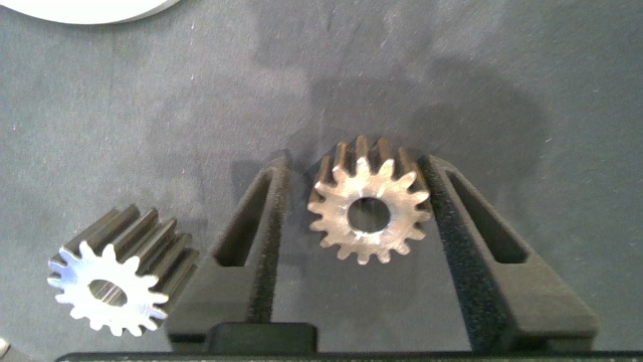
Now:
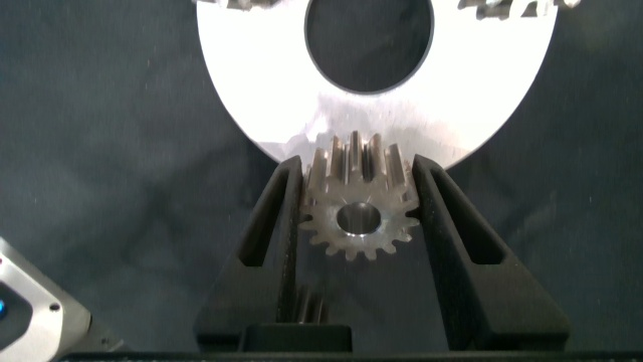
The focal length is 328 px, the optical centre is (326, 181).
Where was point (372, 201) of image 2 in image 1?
moved
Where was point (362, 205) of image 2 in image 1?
moved
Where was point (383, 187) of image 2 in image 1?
moved
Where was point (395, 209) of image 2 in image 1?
moved
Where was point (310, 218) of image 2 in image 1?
on the gripper
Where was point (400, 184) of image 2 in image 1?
moved
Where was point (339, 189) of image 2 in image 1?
moved
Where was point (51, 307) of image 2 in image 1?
out of view
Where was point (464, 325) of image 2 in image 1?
on the gripper
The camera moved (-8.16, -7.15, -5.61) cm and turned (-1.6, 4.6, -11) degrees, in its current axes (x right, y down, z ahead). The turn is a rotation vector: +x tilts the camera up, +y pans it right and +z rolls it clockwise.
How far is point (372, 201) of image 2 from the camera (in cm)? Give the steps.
In image 1: it moved, so can't triangulate
Depth ≈ 10.5 cm
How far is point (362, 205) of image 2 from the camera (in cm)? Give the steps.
In image 1: it moved, so can't triangulate
Depth ≈ 11.3 cm
